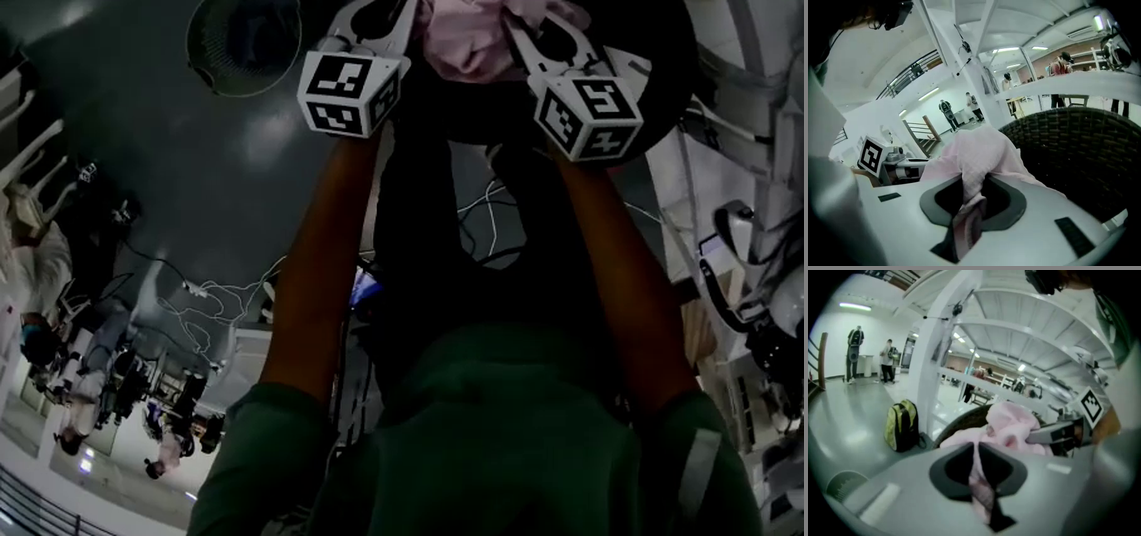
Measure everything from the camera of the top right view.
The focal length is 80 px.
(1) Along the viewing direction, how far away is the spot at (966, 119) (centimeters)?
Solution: 396.5 cm
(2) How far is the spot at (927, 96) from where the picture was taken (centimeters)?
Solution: 358.5 cm
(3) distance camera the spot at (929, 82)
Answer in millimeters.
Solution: 2570 mm
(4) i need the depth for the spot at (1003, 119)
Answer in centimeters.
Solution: 72.7 cm
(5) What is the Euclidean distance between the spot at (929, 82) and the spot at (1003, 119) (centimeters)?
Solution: 343.8 cm
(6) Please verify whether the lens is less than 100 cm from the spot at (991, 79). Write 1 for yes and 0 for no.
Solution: 1
